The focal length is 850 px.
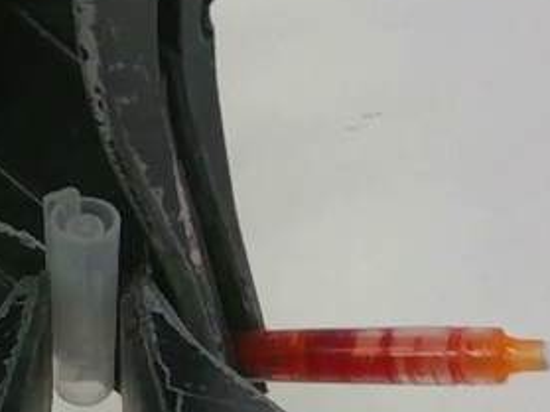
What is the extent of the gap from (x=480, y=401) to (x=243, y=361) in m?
0.324

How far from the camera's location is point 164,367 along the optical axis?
98 mm

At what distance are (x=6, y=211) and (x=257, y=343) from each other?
0.173ft

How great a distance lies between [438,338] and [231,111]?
0.395 m

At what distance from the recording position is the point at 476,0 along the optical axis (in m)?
0.639

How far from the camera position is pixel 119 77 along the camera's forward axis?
123mm

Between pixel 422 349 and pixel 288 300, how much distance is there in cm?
32.0

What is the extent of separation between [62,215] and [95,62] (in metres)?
0.031

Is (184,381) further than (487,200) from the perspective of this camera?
No

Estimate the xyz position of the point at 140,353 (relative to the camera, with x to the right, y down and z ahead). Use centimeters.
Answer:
(-1.7, 1.8, 10.4)

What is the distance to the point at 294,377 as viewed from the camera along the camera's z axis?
16.1 cm

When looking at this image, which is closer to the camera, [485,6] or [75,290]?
[75,290]

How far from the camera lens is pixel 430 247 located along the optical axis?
0.509 m

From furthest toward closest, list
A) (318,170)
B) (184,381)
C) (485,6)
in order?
(485,6), (318,170), (184,381)

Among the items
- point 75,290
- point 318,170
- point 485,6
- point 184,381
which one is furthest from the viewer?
point 485,6

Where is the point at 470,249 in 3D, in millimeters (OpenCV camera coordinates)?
(106, 24, 514)

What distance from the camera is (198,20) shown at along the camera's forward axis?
0.479 ft

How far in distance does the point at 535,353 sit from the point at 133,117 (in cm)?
7.3

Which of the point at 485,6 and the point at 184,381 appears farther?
the point at 485,6

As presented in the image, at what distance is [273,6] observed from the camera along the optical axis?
59.4cm

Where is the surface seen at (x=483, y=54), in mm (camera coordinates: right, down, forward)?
(135, -102, 609)

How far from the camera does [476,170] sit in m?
0.548

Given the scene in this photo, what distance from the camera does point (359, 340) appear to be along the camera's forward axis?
155 millimetres
